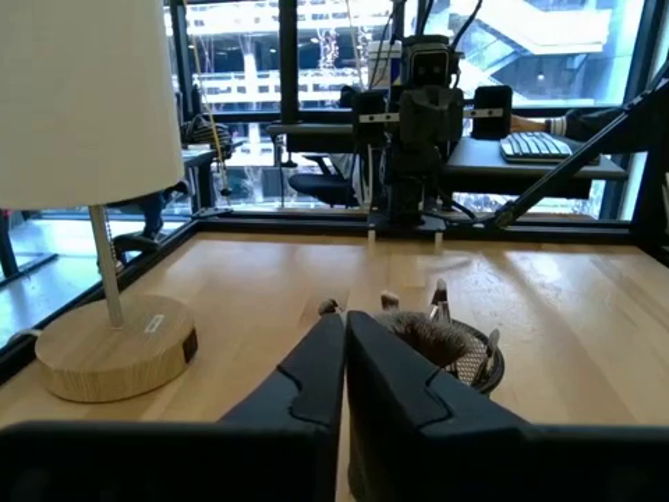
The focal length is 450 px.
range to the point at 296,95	113.5 cm.
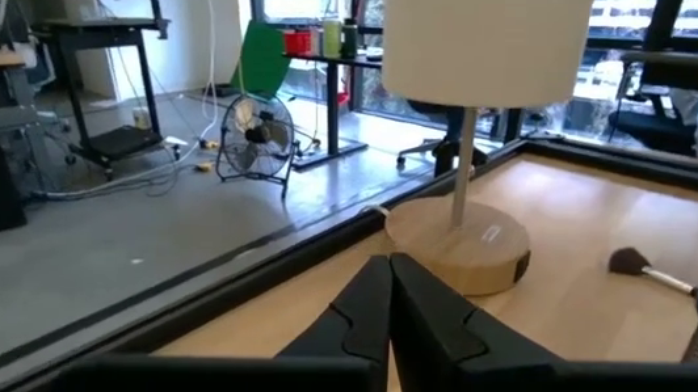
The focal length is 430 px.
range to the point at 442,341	6.2 cm.
